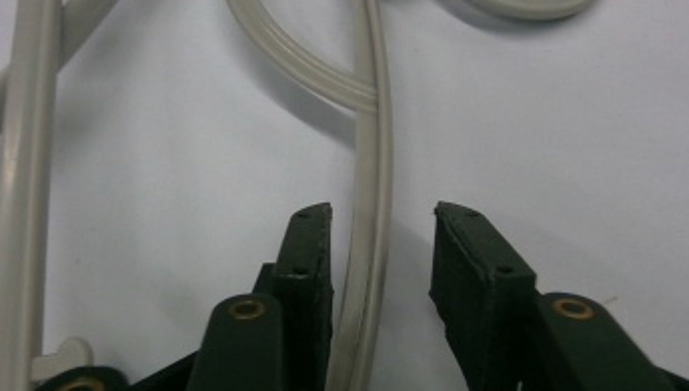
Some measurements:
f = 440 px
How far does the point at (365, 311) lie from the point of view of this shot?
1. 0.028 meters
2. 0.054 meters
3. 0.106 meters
3

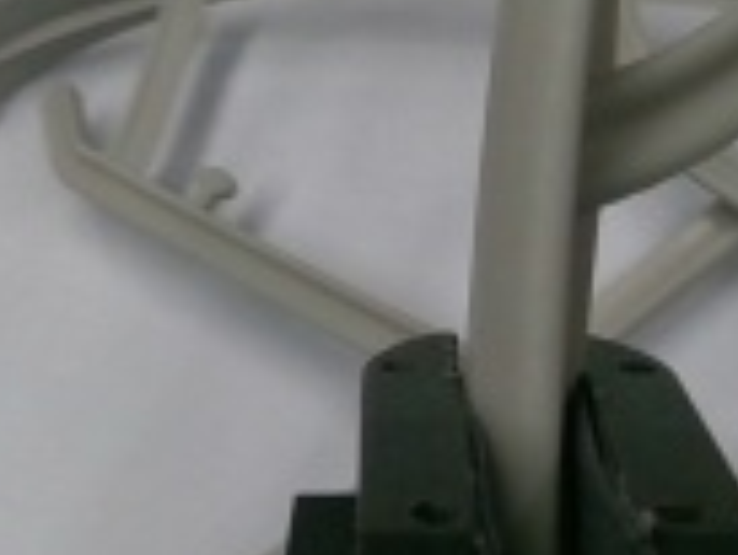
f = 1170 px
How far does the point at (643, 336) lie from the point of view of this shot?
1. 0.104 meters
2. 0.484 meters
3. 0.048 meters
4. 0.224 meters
4

